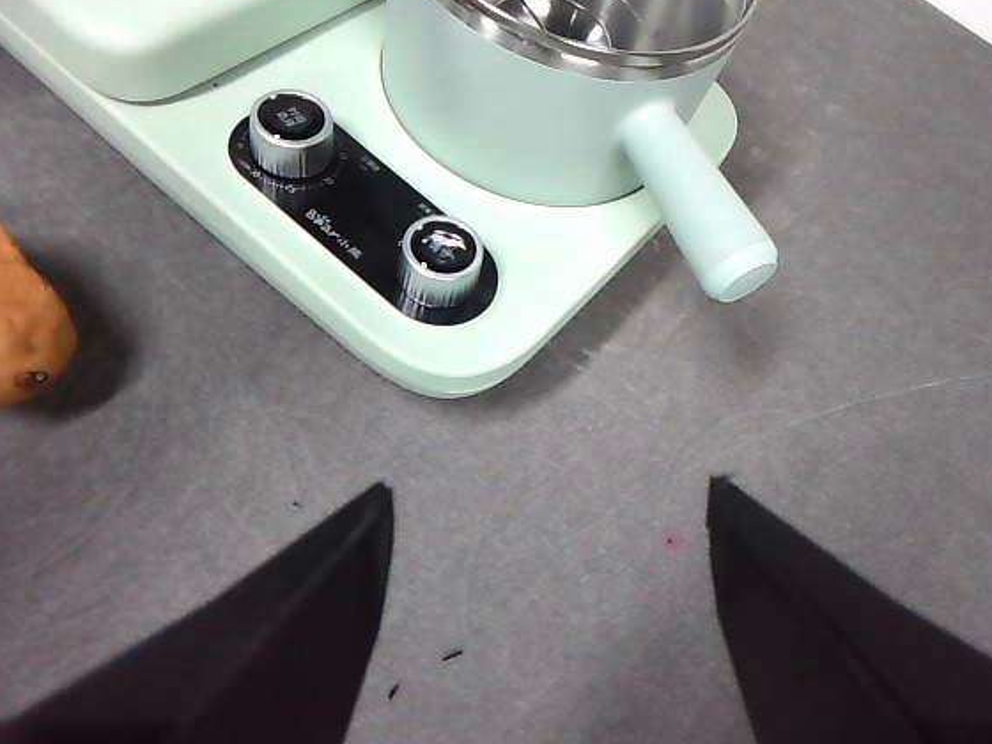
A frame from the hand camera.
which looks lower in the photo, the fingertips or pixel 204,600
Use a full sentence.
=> In the photo, pixel 204,600 appears lower than the fingertips.
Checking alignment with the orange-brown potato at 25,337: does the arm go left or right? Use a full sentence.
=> In this image, the orange-brown potato at 25,337 sits on the gripper's left.
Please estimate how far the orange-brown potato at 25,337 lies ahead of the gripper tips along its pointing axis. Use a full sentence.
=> In the gripper's forward direction, the gap from the tips to the orange-brown potato at 25,337 measures 16.1 cm.
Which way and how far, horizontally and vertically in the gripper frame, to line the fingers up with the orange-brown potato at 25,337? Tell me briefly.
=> You'd move 18.8 cm left and 3.9 cm down.
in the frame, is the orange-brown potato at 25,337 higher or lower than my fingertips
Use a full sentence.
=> The orange-brown potato at 25,337 is higher in the frame.
